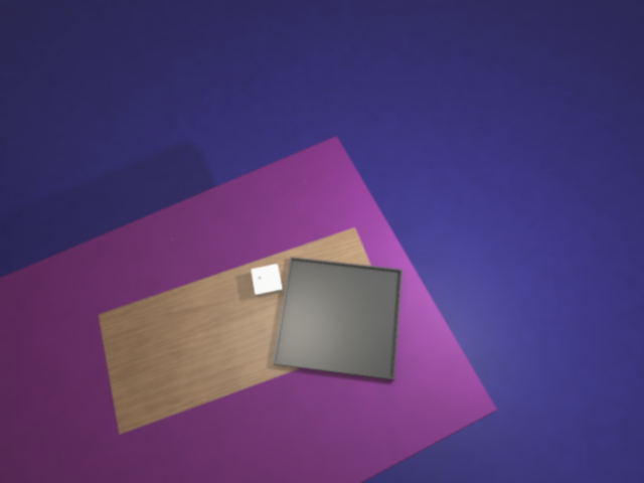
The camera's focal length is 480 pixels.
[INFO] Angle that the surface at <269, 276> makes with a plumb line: 90°
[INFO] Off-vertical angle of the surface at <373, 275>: 89°
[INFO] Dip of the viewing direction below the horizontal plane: 68°
